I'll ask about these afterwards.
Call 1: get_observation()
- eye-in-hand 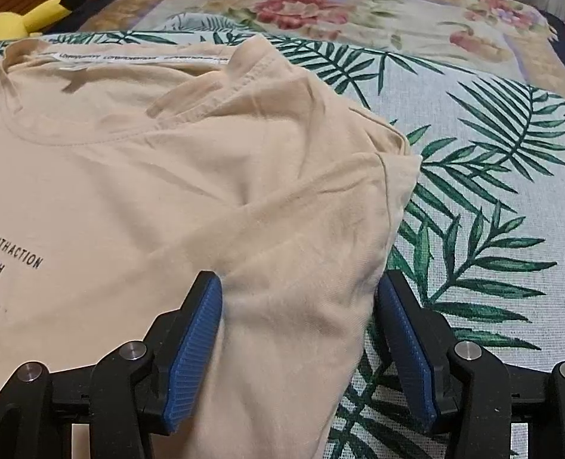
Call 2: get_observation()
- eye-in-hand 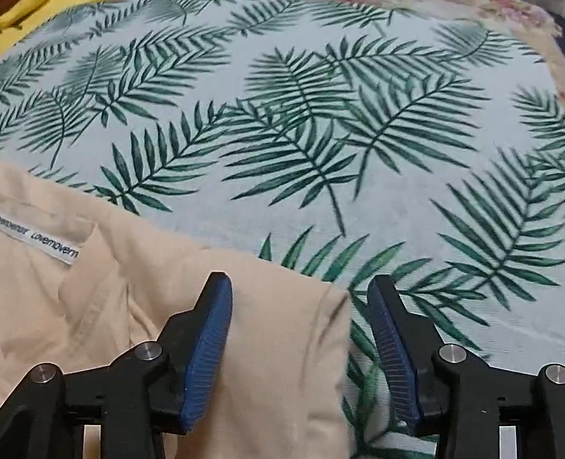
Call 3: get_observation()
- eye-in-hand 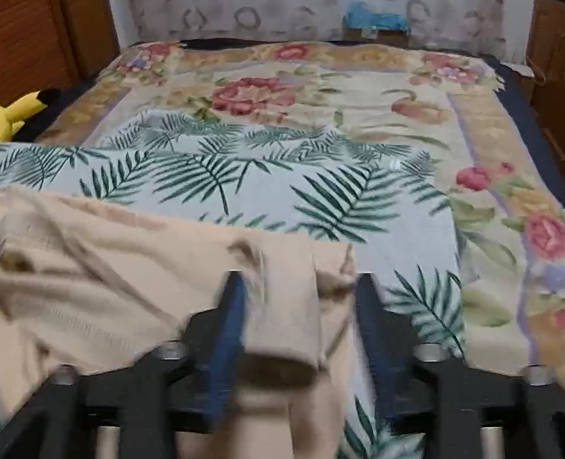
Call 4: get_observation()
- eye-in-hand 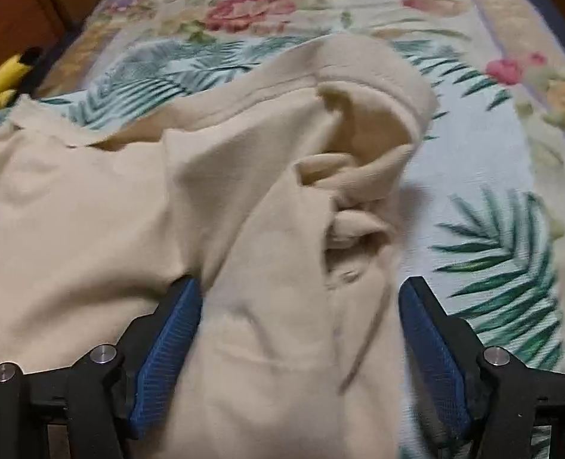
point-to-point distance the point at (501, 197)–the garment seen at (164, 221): 129 mm
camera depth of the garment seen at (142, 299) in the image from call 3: 154 mm
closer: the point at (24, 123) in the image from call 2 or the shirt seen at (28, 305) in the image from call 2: the shirt seen at (28, 305) in the image from call 2
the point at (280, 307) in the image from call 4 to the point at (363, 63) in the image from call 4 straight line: 85 mm
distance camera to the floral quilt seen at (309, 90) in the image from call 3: 980 mm
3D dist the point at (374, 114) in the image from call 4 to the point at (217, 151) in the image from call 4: 52 mm
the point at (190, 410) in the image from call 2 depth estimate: 70 mm
